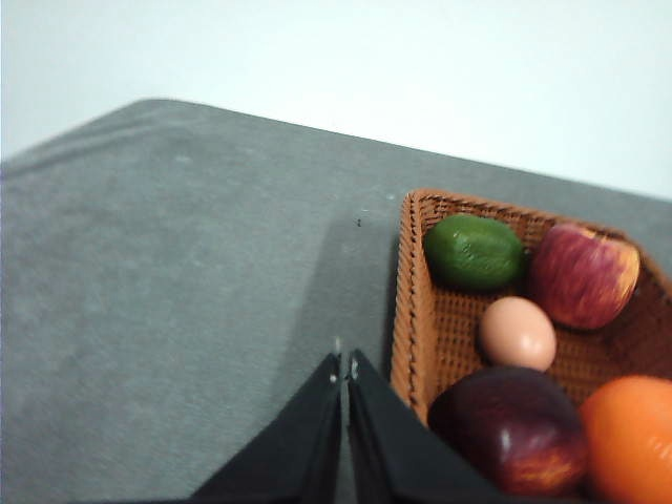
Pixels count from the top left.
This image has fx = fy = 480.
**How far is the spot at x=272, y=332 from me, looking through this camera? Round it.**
Roughly 0.32 m from the viewpoint.

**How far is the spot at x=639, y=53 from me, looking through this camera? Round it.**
Roughly 0.63 m from the viewpoint.

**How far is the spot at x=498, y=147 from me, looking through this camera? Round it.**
Roughly 0.72 m from the viewpoint.

